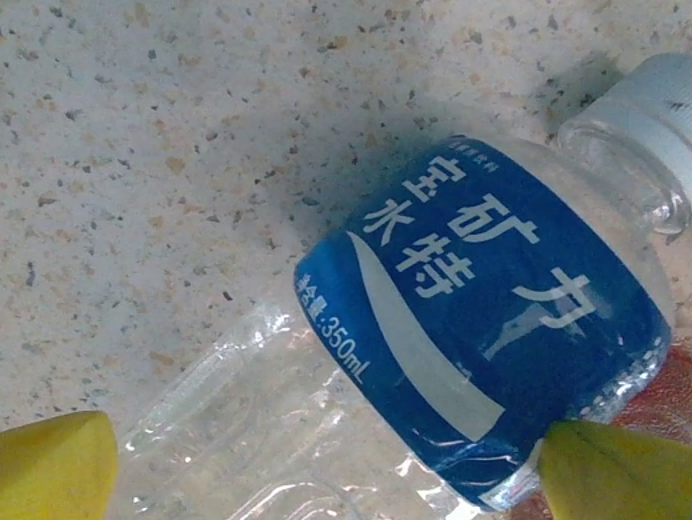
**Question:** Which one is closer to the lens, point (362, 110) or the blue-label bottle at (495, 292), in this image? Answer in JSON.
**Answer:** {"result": "blue-label bottle at (495, 292)"}

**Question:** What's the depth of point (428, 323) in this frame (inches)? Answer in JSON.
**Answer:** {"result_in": 3.7}

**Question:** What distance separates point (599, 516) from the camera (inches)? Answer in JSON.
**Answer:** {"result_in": 3.0}

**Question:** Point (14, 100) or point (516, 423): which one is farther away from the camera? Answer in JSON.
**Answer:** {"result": "point (14, 100)"}

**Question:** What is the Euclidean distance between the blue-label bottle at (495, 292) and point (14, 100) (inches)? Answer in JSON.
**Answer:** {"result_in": 4.9}

